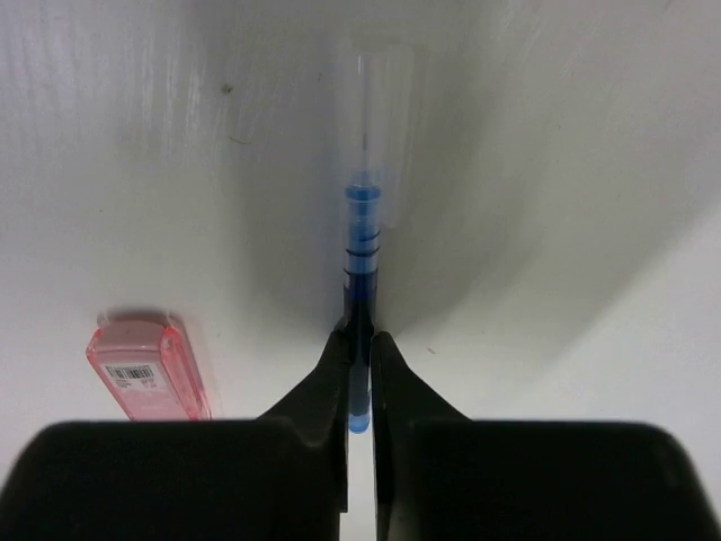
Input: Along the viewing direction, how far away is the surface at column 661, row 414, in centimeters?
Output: 19.7 cm
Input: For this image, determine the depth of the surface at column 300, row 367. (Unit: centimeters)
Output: 15.8 cm
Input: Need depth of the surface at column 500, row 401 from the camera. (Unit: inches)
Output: 7.1 in
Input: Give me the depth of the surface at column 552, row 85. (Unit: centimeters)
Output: 9.6 cm
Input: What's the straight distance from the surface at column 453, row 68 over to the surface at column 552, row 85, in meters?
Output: 0.023 m
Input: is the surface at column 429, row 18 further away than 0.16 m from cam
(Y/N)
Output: N
